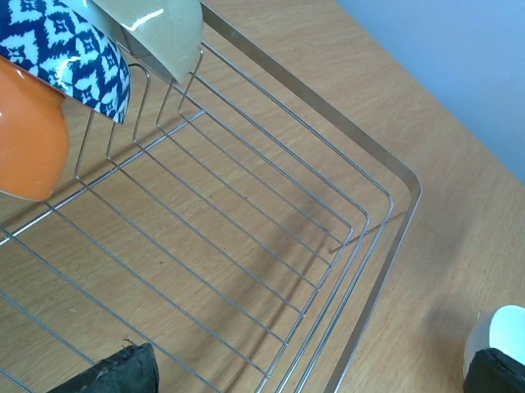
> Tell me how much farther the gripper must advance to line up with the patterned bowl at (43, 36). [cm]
About 14.9 centimetres
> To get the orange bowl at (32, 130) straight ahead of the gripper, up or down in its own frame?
Up
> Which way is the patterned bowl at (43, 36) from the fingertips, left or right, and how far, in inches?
Left 5.5 inches
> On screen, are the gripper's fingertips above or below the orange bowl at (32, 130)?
Below
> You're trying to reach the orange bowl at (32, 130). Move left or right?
Left
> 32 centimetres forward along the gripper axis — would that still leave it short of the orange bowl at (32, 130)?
No
